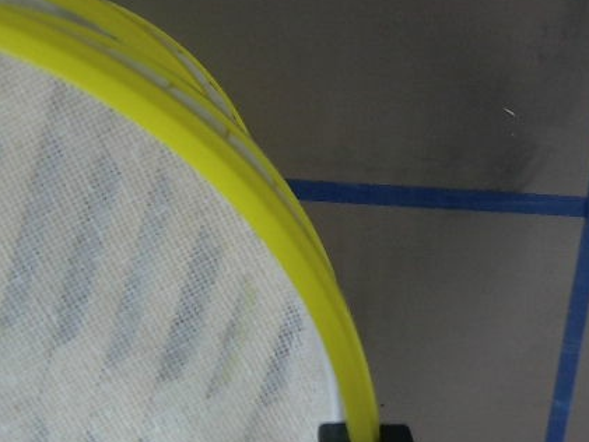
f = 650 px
* **distance camera to the surface at (323, 111):** 0.297 m
* **the surface at (142, 434) depth from viewpoint:** 0.179 m
* **the surface at (4, 279) distance from viewpoint:** 0.174 m
* **lens-to-surface at (2, 230) distance:** 0.169 m
* **sensor-to-surface at (286, 120) distance:** 0.298 m
* **the surface at (16, 267) distance to camera:** 0.173 m
* **depth to the surface at (202, 84):** 0.262 m
